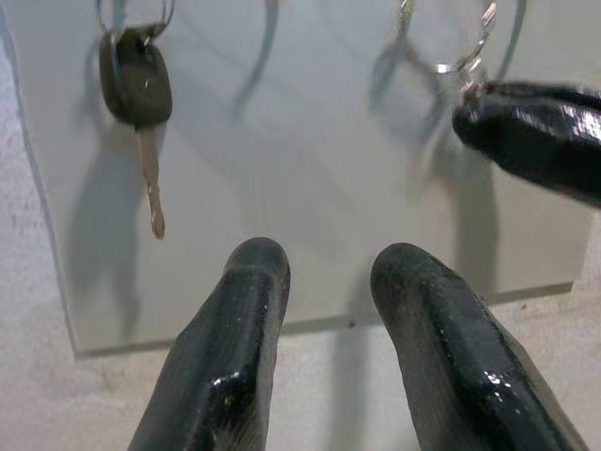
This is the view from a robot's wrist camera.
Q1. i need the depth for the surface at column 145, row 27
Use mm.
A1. 146

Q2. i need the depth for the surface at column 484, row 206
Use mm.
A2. 212

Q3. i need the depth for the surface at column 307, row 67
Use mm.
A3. 170

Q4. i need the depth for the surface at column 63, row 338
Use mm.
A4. 178

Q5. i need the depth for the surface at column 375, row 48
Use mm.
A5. 174

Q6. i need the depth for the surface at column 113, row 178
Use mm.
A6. 163

